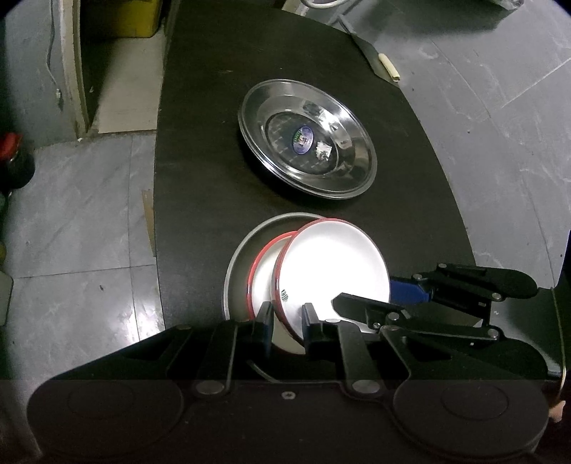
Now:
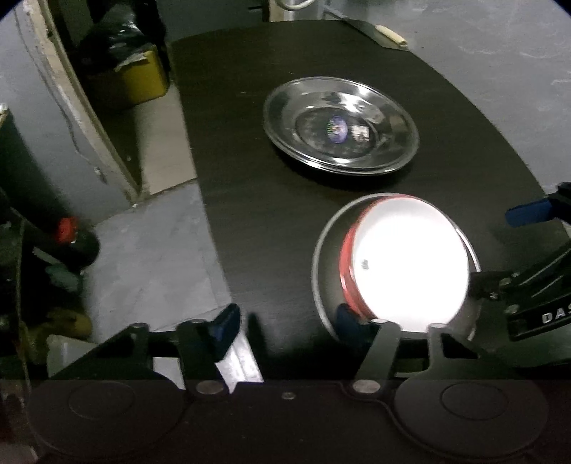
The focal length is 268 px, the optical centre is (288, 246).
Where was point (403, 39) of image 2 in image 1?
[398, 75]
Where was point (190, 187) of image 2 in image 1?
[136, 138]
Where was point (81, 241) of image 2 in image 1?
[18, 161]
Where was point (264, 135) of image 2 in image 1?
[232, 121]
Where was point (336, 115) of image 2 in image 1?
[307, 126]
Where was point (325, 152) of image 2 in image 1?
[284, 158]
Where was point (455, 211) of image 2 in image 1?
[385, 251]
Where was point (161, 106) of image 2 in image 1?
[141, 49]
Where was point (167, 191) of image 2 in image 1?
[114, 135]
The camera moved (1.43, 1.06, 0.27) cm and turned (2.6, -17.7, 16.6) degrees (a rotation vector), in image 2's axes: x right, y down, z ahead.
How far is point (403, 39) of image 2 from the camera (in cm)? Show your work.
Same point in image 1: (398, 75)
Lens distortion: too large to triangulate
Estimated depth: about 41.2 cm
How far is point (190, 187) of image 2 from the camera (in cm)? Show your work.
Same point in image 1: (136, 138)
Lens distortion: too large to triangulate
Estimated depth: about 114.0 cm
